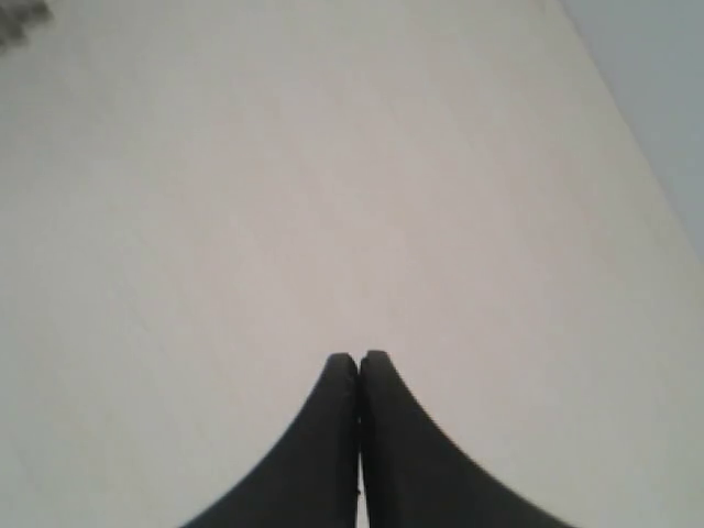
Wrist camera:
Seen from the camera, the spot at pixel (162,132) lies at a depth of 0.26m.
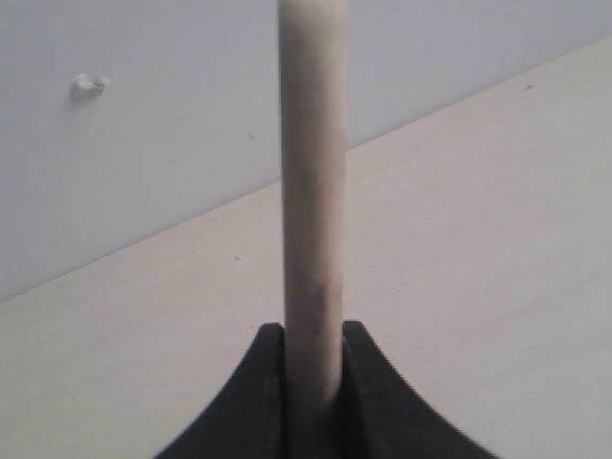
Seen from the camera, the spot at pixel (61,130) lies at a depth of 0.36m.
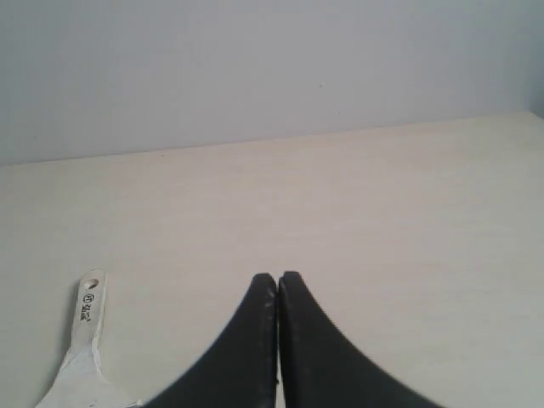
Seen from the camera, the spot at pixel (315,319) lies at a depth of 0.09m.
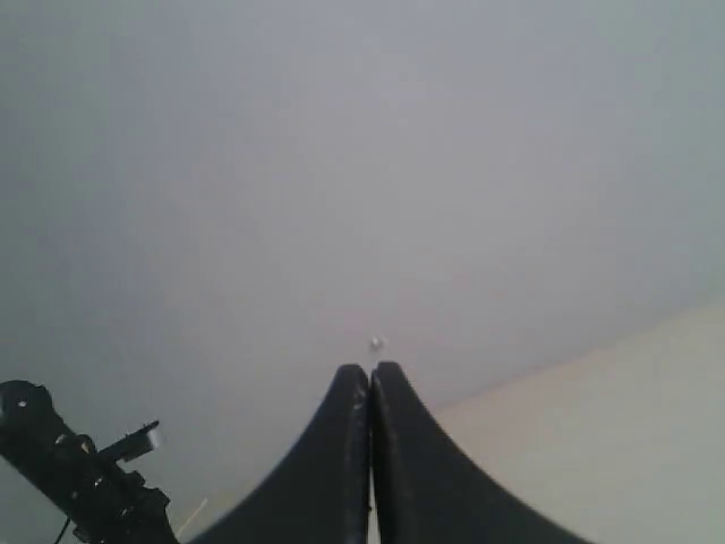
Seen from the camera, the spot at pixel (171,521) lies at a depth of 1.01m.
